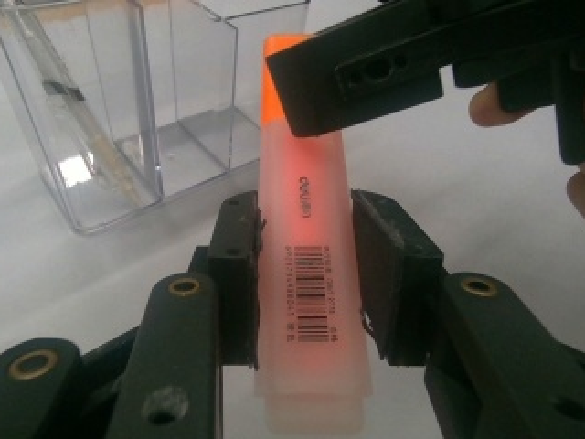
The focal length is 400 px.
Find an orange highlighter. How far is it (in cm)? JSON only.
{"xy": [311, 379], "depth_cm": 7.3}
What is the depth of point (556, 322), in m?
0.178
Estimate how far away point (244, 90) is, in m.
0.188
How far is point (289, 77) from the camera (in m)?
0.097
